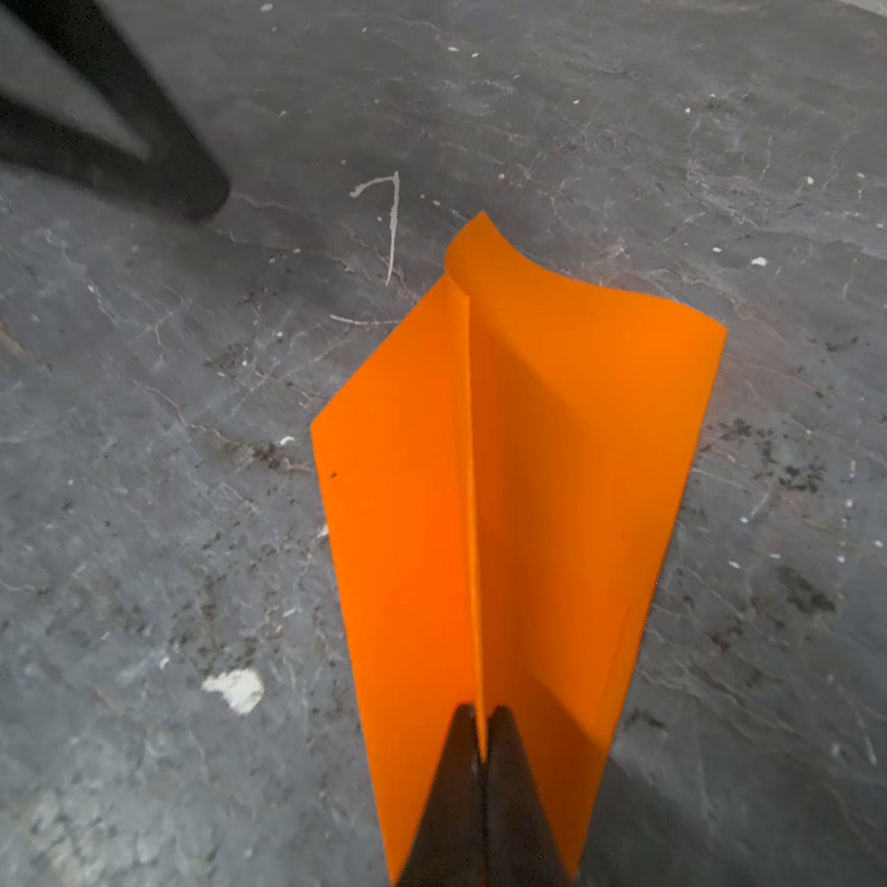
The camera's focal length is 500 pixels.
**Question:** Does the end effector need a leftward or rightward shift to align with the orange sheet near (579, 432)?
**Answer:** right

**Question:** The pale forked scratch near (357, 189) within 11 cm of the fingers' ends?
**Answer:** no

**Question:** How far is the orange sheet in front of your fingers, counting only the direction they point?
**Answer:** approximately 6.7 cm

